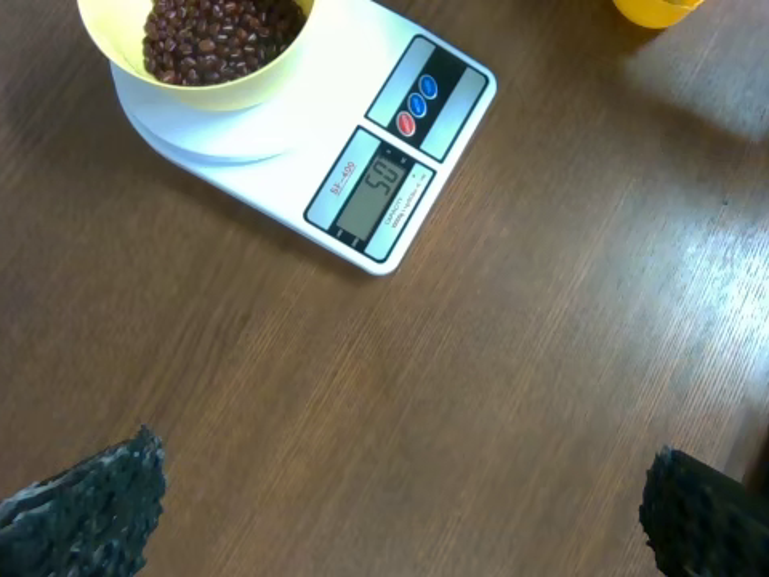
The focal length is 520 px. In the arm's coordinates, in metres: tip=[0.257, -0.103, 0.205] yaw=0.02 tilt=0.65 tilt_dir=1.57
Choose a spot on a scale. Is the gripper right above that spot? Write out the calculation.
Scale: pixel (335, 157)
Where the gripper would land: (403, 416)
Gap right in the picture ~ -0.043 m
Gap up in the picture ~ 0.151 m
Picture right, in the arm's axes = (cos(yaw), sin(yaw)) = (cos(0.02), sin(0.02)) = (1.000, 0.020)
Picture up, in the arm's axes = (-sin(yaw), cos(yaw)) = (-0.020, 1.000)
Move = gap right * picture right + gap up * picture up = -0.043 * (1.000, 0.020) + 0.151 * (-0.020, 1.000) = (-0.046, 0.150) m
New position = tip + move = (0.257, -0.103) + (-0.046, 0.150) = (0.211, 0.047) m
Length of the move = sqrt((-0.046)**2 + 0.150**2) = 0.157 m
Lined up (within 0.02 m)? 0.157 >= 0.02, so no
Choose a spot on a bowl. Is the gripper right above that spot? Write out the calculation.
Bowl: pixel (117, 24)
Where the gripper would land: (403, 416)
Gap right in the picture ~ -0.153 m
Gap up in the picture ~ 0.202 m
Picture right, in the arm's axes = (cos(yaw), sin(yaw)) = (cos(0.02), sin(0.02)) = (1.000, 0.020)
Picture up, in the arm's axes = (-sin(yaw), cos(yaw)) = (-0.020, 1.000)
Move = gap right * picture right + gap up * picture up = -0.153 * (1.000, 0.020) + 0.202 * (-0.020, 1.000) = (-0.157, 0.199) m
New position = tip + move = (0.257, -0.103) + (-0.157, 0.199) = (0.100, 0.096) m
Length of the move = sqrt((-0.157)**2 + 0.199**2) = 0.253 m
Lined up (within 0.02 m)? 0.253 >= 0.02, so no
